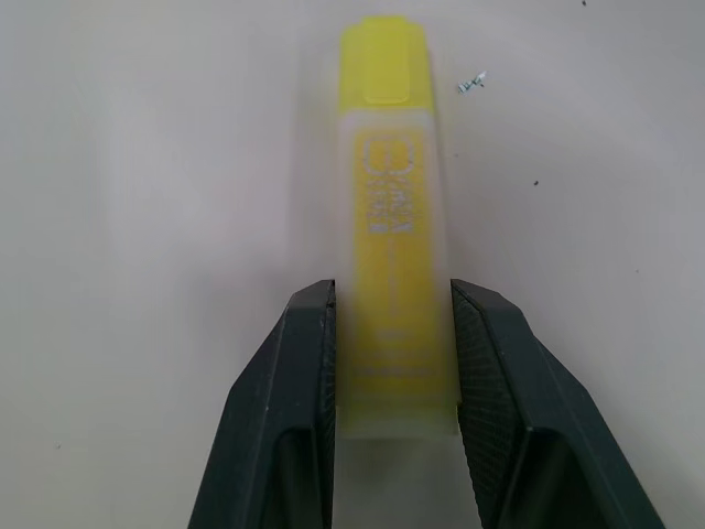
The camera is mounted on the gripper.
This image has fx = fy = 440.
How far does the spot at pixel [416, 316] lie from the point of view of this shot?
Looks like 8.1 cm.

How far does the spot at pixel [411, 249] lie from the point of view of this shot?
Looks like 8.5 cm.

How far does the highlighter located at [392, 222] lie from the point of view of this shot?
Looks like 8.7 cm.

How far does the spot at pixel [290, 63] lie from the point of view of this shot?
Looks like 13.0 cm.

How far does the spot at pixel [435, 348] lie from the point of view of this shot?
Looks like 7.9 cm.

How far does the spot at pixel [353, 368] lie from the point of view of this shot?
Looks like 7.9 cm.

